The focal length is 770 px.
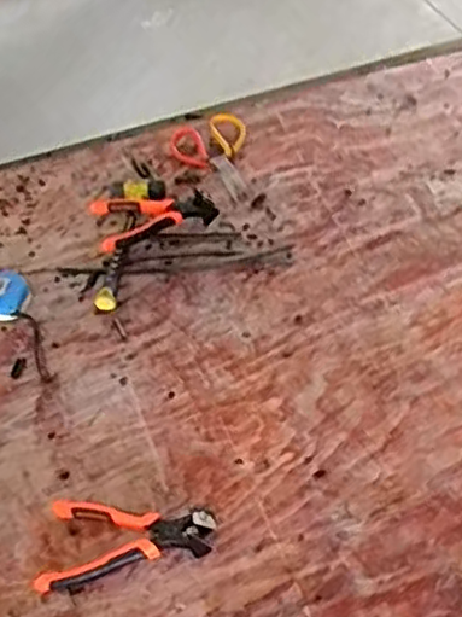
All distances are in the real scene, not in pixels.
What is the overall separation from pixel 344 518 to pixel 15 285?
54.1 centimetres

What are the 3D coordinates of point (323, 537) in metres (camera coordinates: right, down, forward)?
(0.090, 0.223, 0.733)

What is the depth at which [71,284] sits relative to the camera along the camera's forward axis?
3.442 ft

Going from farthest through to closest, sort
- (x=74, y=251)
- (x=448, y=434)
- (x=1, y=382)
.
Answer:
(x=74, y=251) > (x=1, y=382) > (x=448, y=434)

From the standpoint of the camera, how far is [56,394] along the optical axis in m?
0.913

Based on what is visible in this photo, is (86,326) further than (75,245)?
No

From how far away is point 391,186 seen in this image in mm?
1130

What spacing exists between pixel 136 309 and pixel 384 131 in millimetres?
503

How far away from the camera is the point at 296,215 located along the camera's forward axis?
1.106 metres

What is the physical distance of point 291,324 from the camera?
37.67 inches

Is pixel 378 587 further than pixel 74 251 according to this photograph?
No

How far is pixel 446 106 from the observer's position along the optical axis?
1.247 metres

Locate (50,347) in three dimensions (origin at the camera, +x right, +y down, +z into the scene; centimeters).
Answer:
(-22.1, 4.8, 96.5)

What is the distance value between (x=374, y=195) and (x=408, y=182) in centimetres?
5.8

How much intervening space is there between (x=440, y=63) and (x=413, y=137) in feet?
0.744

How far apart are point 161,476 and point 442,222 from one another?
527 millimetres

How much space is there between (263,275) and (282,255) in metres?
0.046

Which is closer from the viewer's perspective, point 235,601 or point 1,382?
point 235,601

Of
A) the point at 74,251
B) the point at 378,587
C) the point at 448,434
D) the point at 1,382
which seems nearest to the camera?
the point at 378,587

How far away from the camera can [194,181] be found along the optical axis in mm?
1183

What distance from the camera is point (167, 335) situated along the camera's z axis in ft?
3.177

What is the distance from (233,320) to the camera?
0.976 metres

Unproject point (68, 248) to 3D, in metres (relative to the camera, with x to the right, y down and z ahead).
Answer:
(-0.225, -0.082, 1.107)
